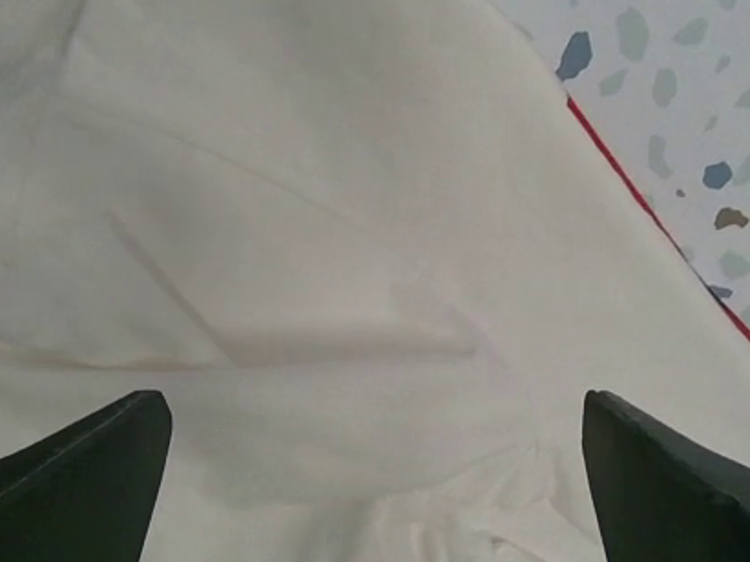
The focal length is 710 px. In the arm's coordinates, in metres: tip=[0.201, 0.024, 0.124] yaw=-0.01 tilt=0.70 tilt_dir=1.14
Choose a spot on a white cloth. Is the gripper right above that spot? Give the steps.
White cloth: pixel (187, 134)
Where the gripper would land: (279, 289)
Gap right in the image ≈ -0.029 m
Gap up in the image ≈ 0.054 m
Image right, in the arm's axes = (cos(yaw), sin(yaw)) = (cos(-0.01), sin(-0.01)) = (1.000, -0.010)
Image up, in the arm's axes = (-sin(yaw), cos(yaw)) = (0.010, 1.000)
Move = gap right * image right + gap up * image up = -0.029 * (1.000, -0.010) + 0.054 * (0.010, 1.000) = (-0.028, 0.054) m
Goal = tip + move = (0.201, 0.024) + (-0.028, 0.054) = (0.173, 0.078) m
Distance to move = sqrt((-0.028)^2 + 0.054^2) = 0.061 m
Lined up (within 0.02 m)? 0.061 >= 0.02, so no
